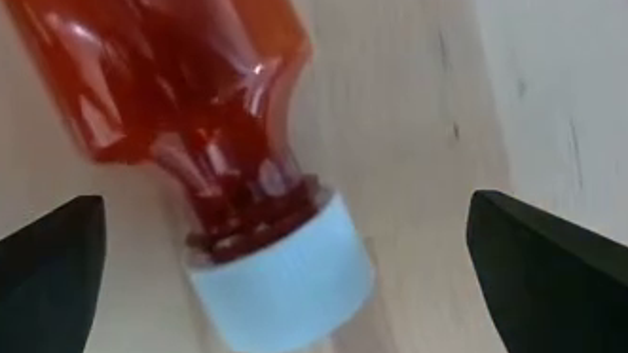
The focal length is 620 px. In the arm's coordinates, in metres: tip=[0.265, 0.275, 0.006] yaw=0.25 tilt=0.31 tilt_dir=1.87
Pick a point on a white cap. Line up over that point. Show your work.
White cap: pixel (289, 291)
Going straight down, the gripper lands at: (304, 228)
Offset right in the picture ≈ -0.003 m
Offset up in the picture ≈ -0.009 m
Picture right, in the arm's axes = (cos(yaw), sin(yaw)) = (cos(0.25), sin(0.25)) = (0.969, 0.247)
Picture up, in the arm's axes = (-sin(yaw), cos(yaw)) = (-0.247, 0.969)
Move = offset right * picture right + offset up * picture up = -0.003 * (0.969, 0.247) + (-0.009) * (-0.247, 0.969) = (-0.001, -0.009) m
New position = tip + move = (0.265, 0.275) + (-0.001, -0.009) = (0.264, 0.266) m
Distance to move = sqrt((-0.001)^2 + (-0.009)^2) = 0.009 m
Already lined up (within 0.02 m)? 0.009 < 0.02, so yes
